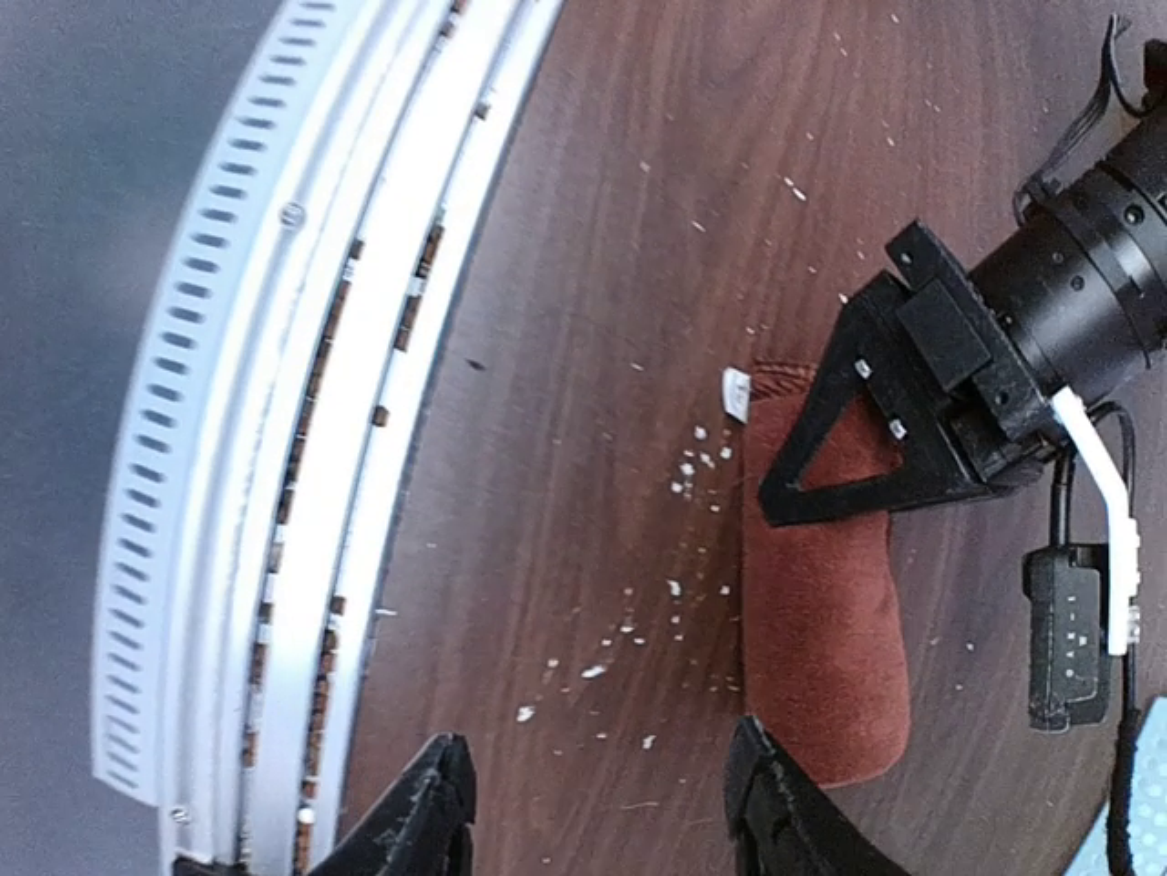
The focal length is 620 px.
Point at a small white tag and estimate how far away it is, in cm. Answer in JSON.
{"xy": [735, 382], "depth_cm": 24.2}
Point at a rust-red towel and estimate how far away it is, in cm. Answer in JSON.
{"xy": [821, 606], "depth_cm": 19.2}
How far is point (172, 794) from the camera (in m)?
0.21
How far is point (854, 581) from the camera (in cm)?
18.8
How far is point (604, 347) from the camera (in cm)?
23.6
